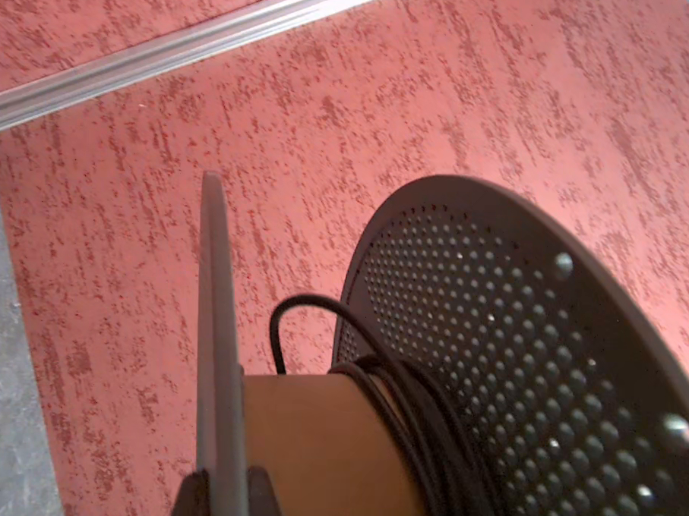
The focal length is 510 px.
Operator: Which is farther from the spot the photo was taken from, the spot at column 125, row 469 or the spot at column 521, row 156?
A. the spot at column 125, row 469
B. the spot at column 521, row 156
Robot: B
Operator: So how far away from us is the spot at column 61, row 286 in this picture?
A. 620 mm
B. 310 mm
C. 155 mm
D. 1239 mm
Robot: A
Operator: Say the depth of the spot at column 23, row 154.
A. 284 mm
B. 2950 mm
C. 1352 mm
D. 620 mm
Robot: D
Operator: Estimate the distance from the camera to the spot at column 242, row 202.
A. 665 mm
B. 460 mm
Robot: A
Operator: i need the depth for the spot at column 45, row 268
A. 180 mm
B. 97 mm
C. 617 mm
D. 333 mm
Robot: C
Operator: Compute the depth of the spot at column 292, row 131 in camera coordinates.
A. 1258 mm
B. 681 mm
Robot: B
